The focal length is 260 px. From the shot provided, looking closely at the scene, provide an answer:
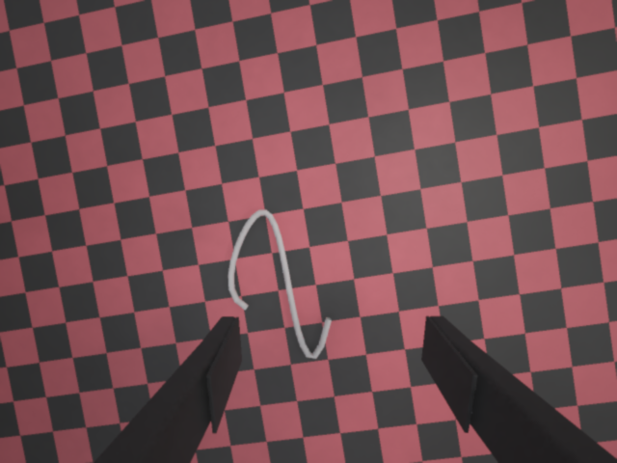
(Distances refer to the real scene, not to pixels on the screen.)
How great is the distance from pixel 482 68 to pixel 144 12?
0.265 metres

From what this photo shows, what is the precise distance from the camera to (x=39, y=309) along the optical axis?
0.735 feet

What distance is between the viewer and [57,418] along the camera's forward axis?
227 millimetres

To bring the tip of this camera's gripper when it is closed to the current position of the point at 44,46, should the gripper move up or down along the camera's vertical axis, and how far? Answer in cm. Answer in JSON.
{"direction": "up", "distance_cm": 19.9}

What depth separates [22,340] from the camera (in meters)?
0.226

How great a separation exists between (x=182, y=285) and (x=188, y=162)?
3.91 inches

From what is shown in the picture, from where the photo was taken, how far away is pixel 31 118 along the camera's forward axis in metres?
0.218

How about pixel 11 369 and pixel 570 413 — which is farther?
pixel 11 369

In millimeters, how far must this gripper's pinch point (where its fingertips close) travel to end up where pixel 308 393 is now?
125

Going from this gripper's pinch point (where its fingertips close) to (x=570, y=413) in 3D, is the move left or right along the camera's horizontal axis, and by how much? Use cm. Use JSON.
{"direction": "right", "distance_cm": 19.0}

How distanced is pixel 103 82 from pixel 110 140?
0.152 ft

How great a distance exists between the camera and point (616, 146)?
0.637ft

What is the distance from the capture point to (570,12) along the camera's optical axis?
0.631ft

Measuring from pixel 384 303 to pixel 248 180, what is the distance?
0.474 feet

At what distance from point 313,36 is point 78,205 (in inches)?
9.19

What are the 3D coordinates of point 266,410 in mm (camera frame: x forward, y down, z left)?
(216, 146, 34)

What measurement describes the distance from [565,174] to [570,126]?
0.114 ft

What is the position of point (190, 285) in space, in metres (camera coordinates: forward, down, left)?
(0.216, 0.044, 0.096)

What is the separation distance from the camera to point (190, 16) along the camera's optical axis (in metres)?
0.208

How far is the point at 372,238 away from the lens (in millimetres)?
206

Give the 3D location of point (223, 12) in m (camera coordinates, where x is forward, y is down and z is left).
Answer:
(0.206, -0.171, 0.066)

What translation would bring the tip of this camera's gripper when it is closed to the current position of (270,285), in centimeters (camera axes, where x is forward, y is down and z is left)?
(9.2, -0.5, 4.1)

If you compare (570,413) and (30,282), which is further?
(30,282)

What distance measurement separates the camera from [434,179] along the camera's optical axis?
0.202m
